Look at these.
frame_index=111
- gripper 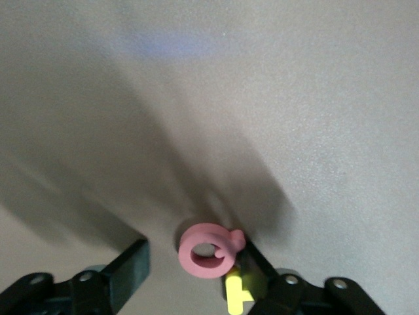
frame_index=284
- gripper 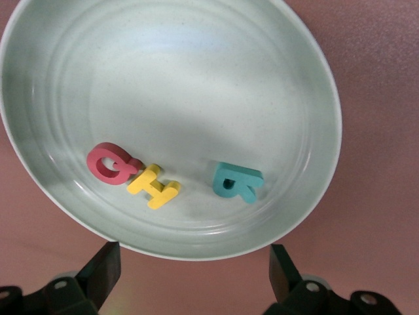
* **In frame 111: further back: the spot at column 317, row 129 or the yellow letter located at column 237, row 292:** the yellow letter located at column 237, row 292
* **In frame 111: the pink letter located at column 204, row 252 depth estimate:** 0.15m
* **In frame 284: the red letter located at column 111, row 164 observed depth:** 0.19m
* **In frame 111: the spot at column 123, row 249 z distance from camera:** 0.15m
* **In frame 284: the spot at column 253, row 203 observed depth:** 0.19m
